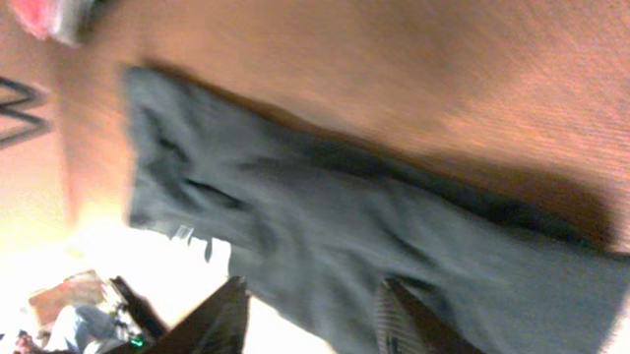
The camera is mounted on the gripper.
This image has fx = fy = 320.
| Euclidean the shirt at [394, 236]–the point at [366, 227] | 19mm. |
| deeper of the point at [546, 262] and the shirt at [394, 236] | The shirt at [394, 236]. |
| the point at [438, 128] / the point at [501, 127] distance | 32mm. |
